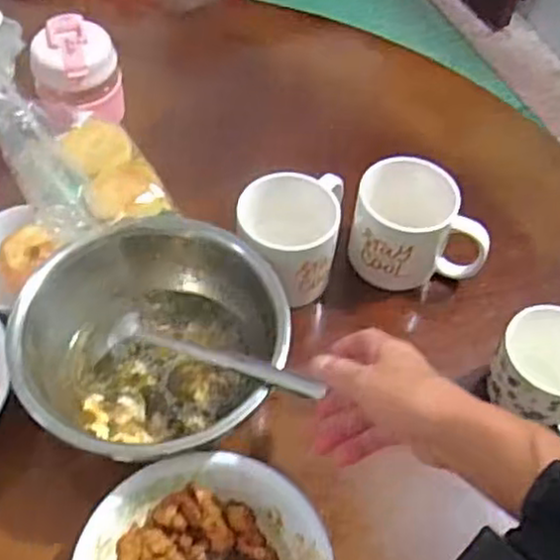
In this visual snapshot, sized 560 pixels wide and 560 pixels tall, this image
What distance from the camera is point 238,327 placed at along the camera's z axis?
0.653 meters

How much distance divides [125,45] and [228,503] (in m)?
0.735

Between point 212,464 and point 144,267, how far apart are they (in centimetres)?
20.4

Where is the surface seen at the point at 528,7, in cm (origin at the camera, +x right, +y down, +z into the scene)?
(81.2, -88.9, 235.8)

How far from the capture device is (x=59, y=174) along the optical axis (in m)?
0.638

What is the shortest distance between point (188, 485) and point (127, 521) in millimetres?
53

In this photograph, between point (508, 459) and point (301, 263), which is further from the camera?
point (301, 263)

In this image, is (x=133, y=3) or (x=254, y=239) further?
(x=133, y=3)

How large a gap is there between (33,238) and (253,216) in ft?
0.666

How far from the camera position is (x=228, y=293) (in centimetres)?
65.5

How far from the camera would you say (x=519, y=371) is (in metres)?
0.574

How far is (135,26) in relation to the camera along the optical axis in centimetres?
108.4

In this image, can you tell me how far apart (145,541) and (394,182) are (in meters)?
0.379

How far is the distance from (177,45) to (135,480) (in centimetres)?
70.6

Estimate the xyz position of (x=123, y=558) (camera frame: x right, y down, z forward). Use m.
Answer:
(-0.115, 0.204, 0.519)

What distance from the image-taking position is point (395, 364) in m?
0.449

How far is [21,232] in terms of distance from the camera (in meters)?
0.654

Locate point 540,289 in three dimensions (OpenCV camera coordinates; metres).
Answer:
(0.270, 0.010, 0.745)

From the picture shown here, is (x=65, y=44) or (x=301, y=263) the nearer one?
(x=301, y=263)

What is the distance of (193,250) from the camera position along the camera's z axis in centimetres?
65.1

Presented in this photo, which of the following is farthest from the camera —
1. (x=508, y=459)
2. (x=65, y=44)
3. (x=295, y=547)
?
(x=65, y=44)

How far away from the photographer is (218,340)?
0.643m

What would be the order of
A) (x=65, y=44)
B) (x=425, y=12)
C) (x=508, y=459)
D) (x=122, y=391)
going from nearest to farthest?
(x=508, y=459) < (x=122, y=391) < (x=65, y=44) < (x=425, y=12)
